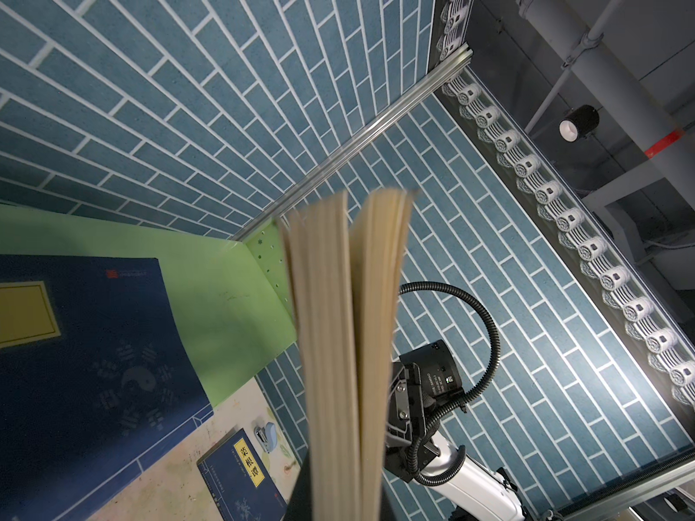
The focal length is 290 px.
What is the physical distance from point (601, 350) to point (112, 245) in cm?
94.3

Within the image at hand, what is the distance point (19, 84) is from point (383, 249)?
522 millimetres

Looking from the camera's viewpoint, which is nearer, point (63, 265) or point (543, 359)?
point (63, 265)

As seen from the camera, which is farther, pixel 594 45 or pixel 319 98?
pixel 594 45

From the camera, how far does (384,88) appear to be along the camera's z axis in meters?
0.767

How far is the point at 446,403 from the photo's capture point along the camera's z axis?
299 mm

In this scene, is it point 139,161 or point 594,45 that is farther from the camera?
point 594,45

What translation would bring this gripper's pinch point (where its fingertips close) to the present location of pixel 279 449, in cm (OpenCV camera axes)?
(-17.2, 39.9, 62.7)

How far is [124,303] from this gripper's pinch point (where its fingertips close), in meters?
0.186

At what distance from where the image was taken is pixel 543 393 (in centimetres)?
71.2

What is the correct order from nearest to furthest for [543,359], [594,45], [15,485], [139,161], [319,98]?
[15,485] → [139,161] → [319,98] → [543,359] → [594,45]

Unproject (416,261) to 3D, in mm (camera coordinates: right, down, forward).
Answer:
(184, 9, 803)

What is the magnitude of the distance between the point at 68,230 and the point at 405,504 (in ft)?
2.950

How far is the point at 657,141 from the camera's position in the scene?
1702 mm

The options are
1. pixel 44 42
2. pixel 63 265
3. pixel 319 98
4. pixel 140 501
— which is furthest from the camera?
pixel 319 98

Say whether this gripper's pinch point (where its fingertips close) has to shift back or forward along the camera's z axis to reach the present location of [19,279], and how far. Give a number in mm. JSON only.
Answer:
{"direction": "forward", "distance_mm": 53}

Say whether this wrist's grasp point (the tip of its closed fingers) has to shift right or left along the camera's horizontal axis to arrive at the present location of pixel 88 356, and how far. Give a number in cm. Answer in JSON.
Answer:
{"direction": "left", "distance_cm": 14.5}

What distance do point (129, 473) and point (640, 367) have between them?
95.8 centimetres

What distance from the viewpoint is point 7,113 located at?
14.11 inches

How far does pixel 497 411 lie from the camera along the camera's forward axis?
28.63 inches

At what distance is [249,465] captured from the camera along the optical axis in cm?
58.6

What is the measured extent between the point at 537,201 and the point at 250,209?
74.8 centimetres

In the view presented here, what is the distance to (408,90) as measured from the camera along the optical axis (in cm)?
83.3

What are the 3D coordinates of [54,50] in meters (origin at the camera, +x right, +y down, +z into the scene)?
(-0.339, -0.226, 0.344)

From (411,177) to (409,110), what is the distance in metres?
0.178

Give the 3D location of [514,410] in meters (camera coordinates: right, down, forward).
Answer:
(0.414, 0.353, 0.720)

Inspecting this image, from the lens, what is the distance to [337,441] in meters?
0.058
